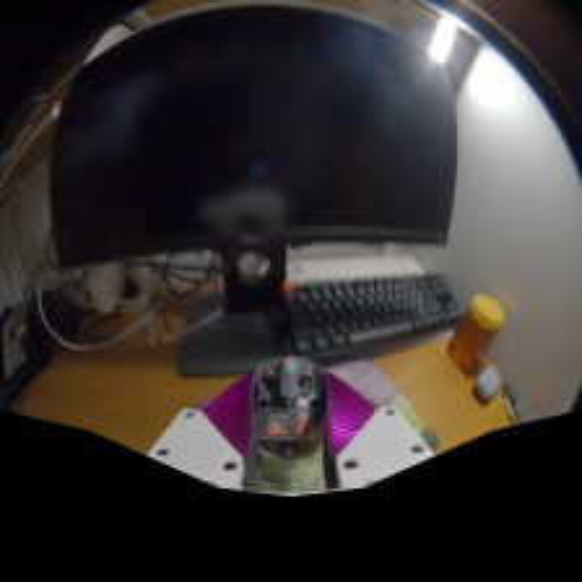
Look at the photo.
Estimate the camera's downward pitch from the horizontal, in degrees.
35

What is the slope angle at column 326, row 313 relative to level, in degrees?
12

